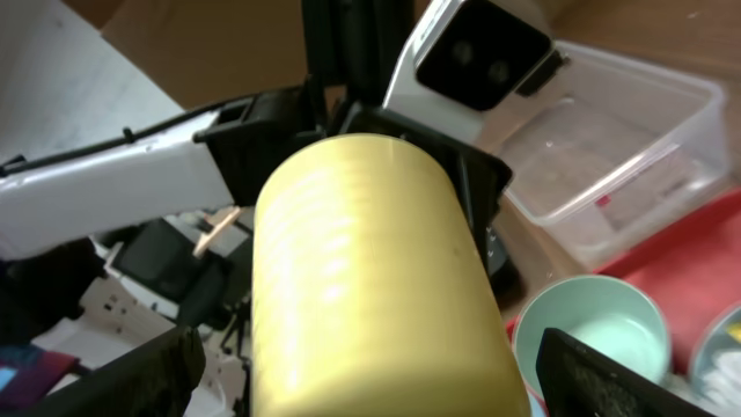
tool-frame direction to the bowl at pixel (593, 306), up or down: down
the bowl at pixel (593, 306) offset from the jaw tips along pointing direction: 0.205m
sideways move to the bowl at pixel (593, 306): right 0.208m
